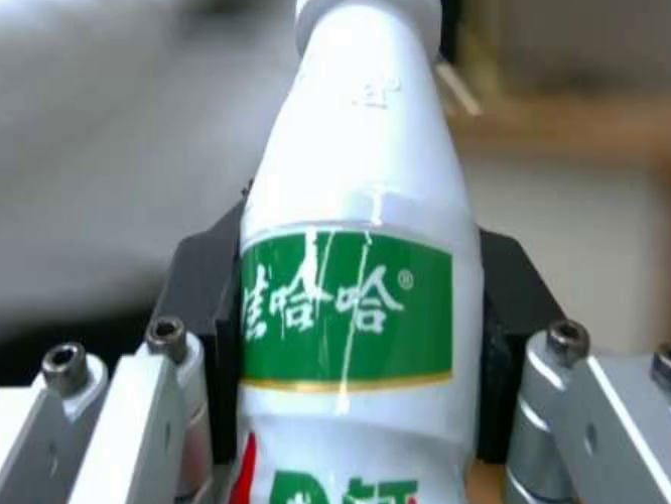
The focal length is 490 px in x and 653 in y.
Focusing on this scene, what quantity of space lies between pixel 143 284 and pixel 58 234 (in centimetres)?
6.9

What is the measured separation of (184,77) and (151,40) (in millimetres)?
35

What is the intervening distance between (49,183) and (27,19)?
91 millimetres

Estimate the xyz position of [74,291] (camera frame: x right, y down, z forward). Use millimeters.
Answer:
(-202, 23, 367)

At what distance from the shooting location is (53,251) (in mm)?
362

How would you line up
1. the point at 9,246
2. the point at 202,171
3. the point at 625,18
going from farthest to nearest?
the point at 625,18
the point at 202,171
the point at 9,246

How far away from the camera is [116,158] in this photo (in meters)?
0.38

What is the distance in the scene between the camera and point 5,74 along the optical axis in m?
0.34

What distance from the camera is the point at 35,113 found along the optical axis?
1.158 ft

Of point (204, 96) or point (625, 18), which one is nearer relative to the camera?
point (204, 96)

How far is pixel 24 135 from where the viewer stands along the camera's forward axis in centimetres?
35.0

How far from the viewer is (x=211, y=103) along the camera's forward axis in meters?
0.43

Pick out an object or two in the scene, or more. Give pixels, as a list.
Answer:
- bottle [348, 287]

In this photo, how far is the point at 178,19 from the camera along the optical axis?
428mm

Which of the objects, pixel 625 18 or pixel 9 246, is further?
pixel 625 18

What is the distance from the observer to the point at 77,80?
0.37 m

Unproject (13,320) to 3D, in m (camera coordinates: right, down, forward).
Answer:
(-0.242, 0.038, 0.353)

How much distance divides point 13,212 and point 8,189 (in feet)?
0.04
